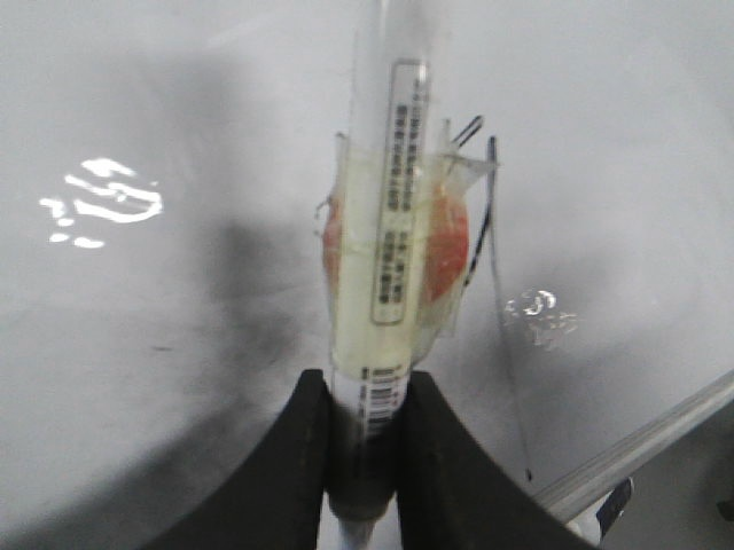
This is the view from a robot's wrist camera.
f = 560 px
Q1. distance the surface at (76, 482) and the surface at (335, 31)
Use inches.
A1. 4.6

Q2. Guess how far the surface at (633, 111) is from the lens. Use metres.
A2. 0.247

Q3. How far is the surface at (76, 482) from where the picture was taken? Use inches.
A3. 4.7

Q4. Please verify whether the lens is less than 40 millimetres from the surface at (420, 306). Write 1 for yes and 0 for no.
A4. 0

